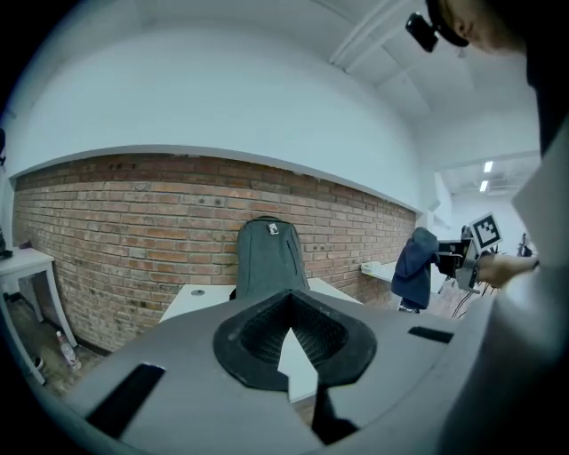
I'd like the distance from the camera to the point at (317, 173).
A) 455 millimetres B) 767 millimetres
B) 767 millimetres

the depth at the point at (363, 187)?
A) 170 millimetres B) 920 millimetres C) 298 millimetres D) 524 millimetres
B) 920 millimetres

Depth reading at the point at (281, 114)?
A) 626 millimetres B) 924 millimetres
A) 626 millimetres

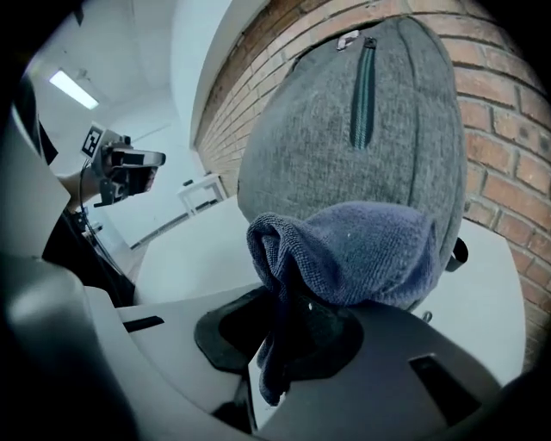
I'd like the distance from the camera to the point at (172, 133).
A) 2060 millimetres B) 973 millimetres
A) 2060 millimetres

the depth at the point at (226, 268)?
A) 278 millimetres B) 197 millimetres C) 551 millimetres D) 391 millimetres
B) 197 millimetres

Depth reading at the point at (224, 162)?
A) 573 millimetres B) 1653 millimetres C) 816 millimetres D) 1161 millimetres
D) 1161 millimetres

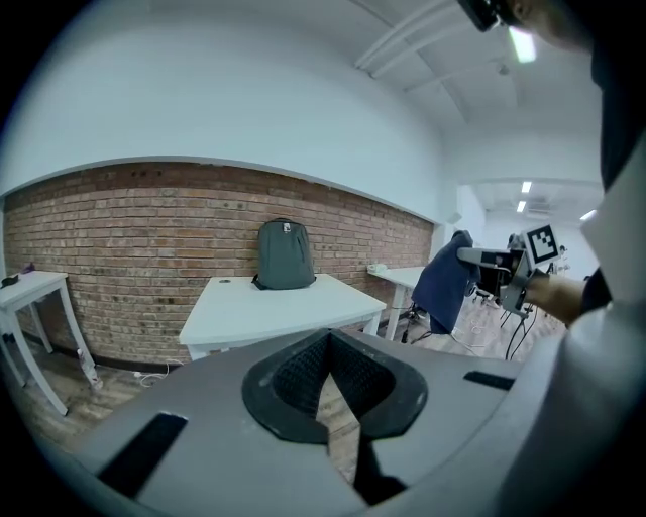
I'd like the distance from the camera to the point at (382, 239).
A) 770 millimetres B) 1481 millimetres
B) 1481 millimetres

the depth at the point at (299, 290)?
A) 783 millimetres B) 391 millimetres
A) 783 millimetres

Depth reading at the point at (199, 278)?
A) 761 millimetres B) 410 millimetres
A) 761 millimetres

